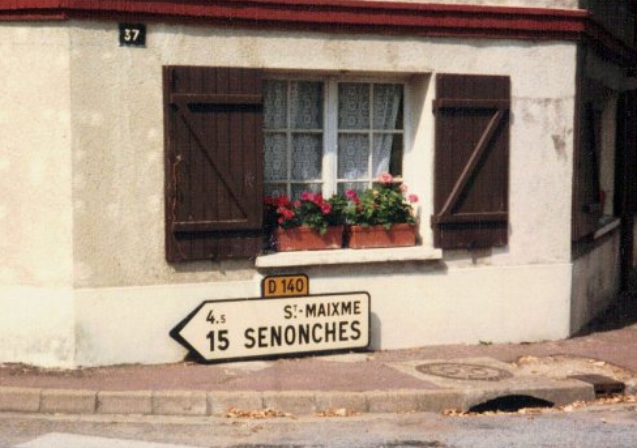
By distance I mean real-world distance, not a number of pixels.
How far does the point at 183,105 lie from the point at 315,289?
219 centimetres

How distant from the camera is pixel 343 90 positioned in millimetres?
10186

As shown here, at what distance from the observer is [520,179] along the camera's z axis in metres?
10.7

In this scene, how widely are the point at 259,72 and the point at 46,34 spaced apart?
6.43 feet

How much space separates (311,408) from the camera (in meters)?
8.06

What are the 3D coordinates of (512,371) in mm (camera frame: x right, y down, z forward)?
(1787, 1361, 9295)

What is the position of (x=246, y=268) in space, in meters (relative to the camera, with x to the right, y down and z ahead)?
(-0.69, 0.42, 9.55)

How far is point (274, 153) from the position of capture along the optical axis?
9.94 m

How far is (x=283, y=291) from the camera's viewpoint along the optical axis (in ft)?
31.5

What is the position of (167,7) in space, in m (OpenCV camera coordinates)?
(-1.35, -1.94, 9.07)

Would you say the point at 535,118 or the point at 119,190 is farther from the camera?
the point at 535,118

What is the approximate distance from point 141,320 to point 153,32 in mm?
2601

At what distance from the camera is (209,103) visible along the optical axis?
9256 millimetres

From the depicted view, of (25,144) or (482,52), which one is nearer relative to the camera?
(25,144)

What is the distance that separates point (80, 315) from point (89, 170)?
4.20 feet

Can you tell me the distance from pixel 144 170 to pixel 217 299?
4.48ft

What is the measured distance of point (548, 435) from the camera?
23.7 feet

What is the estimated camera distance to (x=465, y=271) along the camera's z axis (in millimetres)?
10443

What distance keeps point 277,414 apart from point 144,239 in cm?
219

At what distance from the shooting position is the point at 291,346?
30.9 ft

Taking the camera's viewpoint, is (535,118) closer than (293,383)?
No
